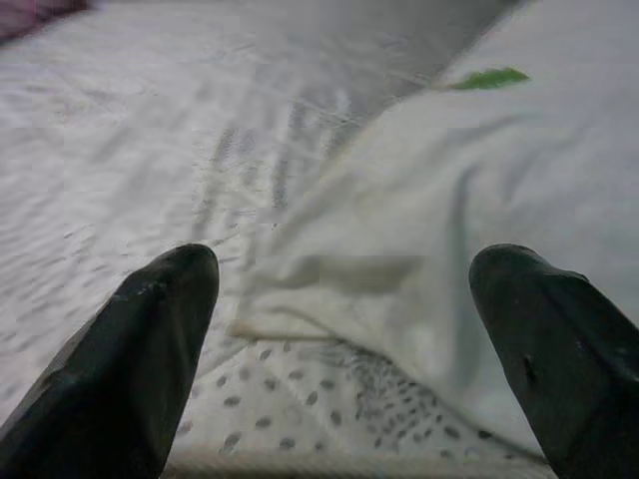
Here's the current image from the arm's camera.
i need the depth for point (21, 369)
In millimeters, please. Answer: 246
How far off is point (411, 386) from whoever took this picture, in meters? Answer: 0.23
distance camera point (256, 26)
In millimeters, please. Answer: 914
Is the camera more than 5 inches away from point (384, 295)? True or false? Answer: true
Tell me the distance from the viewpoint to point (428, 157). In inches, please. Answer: 8
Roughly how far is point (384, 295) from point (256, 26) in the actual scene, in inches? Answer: 34
